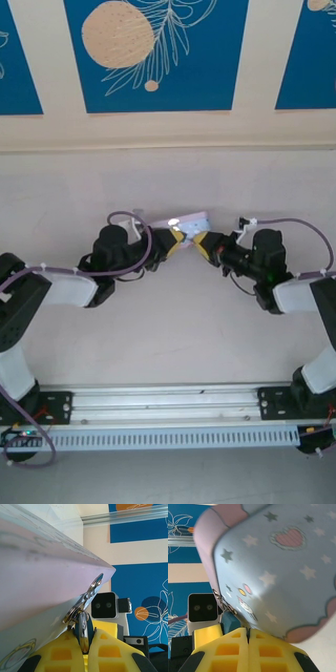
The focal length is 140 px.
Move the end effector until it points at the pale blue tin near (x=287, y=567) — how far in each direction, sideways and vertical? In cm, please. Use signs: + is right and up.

(+1.5, +5.3)

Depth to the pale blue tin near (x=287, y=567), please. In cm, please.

5.8

